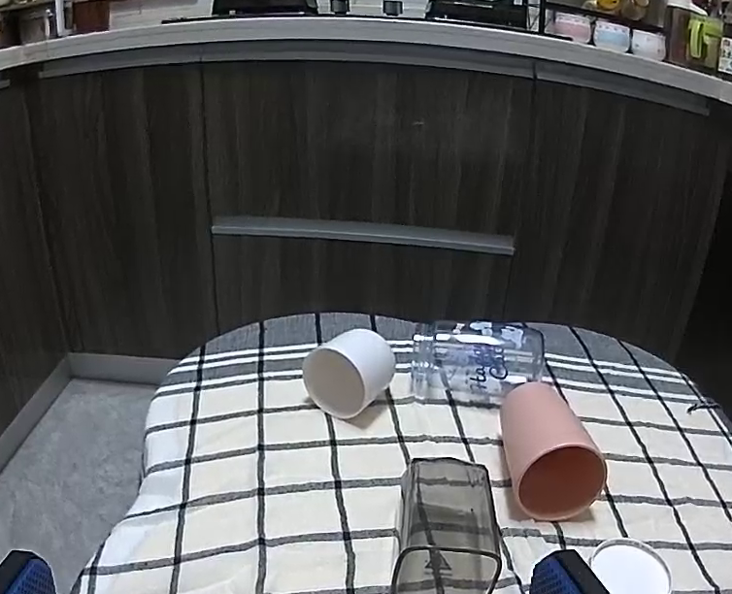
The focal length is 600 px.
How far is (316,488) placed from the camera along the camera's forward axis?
0.45 m

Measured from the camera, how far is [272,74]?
102.9 cm

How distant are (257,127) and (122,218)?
1.142 feet

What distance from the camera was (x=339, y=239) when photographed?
1.16 metres

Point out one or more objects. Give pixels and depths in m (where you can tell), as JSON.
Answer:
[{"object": "smoky square cup", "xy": [446, 532]}, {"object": "white cup", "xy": [349, 372], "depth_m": 0.510}, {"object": "clear printed glass", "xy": [480, 357]}, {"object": "pink cup", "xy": [552, 454]}]

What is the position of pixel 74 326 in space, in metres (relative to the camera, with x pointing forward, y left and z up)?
(1.281, 0.680, -0.054)

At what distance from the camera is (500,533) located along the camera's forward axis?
0.42 m

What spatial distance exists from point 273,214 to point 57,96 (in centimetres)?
51.1

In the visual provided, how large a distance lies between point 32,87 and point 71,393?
29.08 inches

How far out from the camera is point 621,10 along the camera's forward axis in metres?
1.23

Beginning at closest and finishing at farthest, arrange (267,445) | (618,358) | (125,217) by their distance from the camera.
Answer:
(267,445) → (618,358) → (125,217)

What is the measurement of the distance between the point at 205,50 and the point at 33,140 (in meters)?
0.42

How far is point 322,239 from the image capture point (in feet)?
3.82

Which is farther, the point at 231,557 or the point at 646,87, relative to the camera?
the point at 646,87

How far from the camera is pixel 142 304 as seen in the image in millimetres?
1249

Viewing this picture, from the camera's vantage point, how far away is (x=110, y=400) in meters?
1.31

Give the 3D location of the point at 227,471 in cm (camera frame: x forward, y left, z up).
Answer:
(45.6, 11.1, -13.9)
